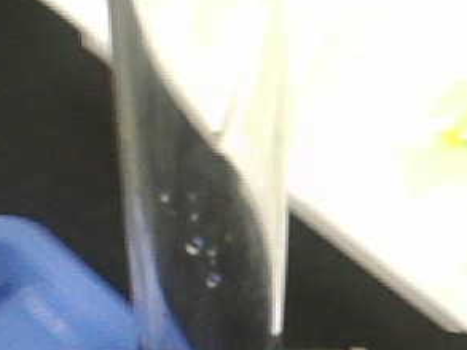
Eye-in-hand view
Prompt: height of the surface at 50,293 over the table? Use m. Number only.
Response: 0.020

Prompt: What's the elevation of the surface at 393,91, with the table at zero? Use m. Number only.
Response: 0.026

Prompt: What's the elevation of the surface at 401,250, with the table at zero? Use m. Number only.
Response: 0.066

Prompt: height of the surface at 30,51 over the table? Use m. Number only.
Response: 0.000

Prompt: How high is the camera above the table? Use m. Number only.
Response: 0.366

